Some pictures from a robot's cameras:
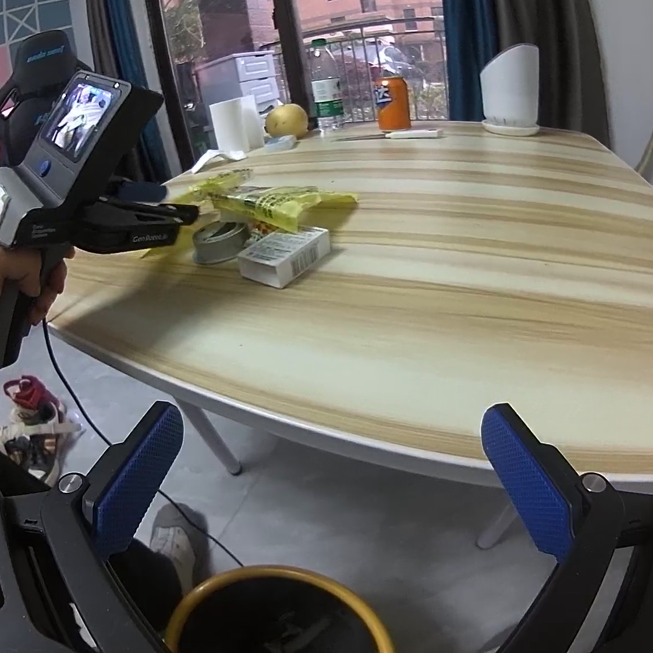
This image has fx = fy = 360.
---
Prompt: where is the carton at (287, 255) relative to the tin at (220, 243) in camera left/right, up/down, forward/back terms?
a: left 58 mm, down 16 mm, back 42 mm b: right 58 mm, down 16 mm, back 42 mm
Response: b

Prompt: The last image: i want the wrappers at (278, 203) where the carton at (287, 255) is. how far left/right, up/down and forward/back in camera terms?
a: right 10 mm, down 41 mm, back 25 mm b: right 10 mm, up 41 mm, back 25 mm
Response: a

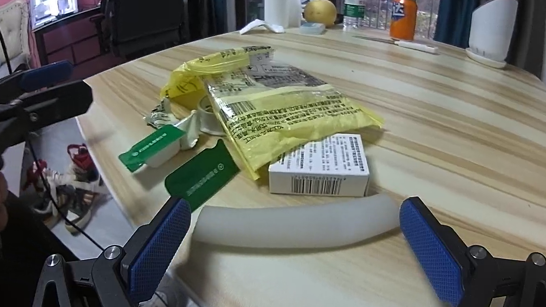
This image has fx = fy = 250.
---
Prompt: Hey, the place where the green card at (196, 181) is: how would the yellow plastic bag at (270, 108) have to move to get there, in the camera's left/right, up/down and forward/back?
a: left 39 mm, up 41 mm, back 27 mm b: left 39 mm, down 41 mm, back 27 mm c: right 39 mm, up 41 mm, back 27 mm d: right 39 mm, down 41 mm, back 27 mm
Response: b

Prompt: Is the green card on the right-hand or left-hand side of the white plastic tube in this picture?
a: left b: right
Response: a

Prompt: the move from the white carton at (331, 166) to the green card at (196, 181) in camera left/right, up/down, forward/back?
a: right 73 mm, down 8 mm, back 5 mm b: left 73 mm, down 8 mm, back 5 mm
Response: b

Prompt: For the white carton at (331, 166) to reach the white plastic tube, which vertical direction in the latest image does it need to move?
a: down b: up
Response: a

